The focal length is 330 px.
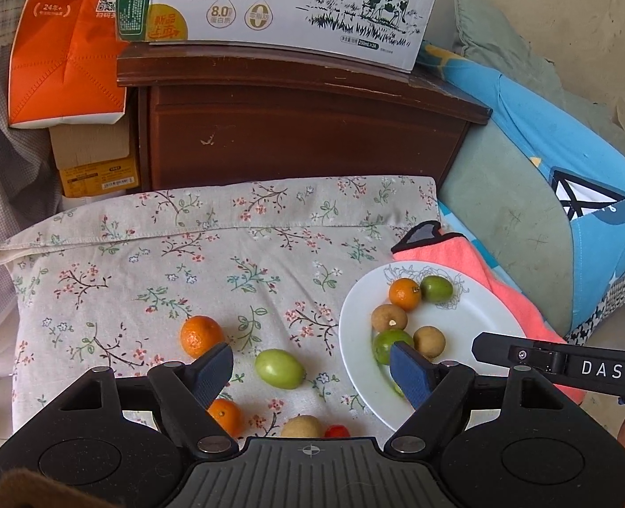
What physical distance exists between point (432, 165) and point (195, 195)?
35.3 cm

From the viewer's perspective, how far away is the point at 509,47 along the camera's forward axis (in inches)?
23.40

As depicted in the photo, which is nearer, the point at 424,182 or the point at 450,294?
the point at 450,294

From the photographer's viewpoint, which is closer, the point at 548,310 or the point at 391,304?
the point at 391,304

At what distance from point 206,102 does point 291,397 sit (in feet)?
0.92

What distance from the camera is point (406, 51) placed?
14.79 inches

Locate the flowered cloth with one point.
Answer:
(134, 272)

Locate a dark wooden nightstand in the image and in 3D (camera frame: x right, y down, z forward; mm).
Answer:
(293, 130), at (-21, -139, 354)

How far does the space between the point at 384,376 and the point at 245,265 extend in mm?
162

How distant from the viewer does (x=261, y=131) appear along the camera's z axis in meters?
0.34

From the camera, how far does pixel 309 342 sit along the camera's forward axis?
0.26 metres

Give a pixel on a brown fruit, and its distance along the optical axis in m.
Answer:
[303,427], 0.189 m

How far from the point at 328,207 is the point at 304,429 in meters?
0.26

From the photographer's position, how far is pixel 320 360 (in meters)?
0.25

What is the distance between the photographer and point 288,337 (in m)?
0.26

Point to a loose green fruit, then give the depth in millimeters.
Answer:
(279, 368), 219 millimeters

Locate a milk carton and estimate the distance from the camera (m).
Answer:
(290, 1), 0.286 m

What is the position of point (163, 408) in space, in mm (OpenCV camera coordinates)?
(-39, 40, 74)

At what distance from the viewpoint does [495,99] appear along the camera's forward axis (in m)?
0.41

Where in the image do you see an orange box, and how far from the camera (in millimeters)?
(68,50), 262 millimeters

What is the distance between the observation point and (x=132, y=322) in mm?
236

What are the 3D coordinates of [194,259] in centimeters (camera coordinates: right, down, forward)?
(-11.3, 0.5, 30.5)

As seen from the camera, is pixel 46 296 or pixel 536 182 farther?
pixel 536 182
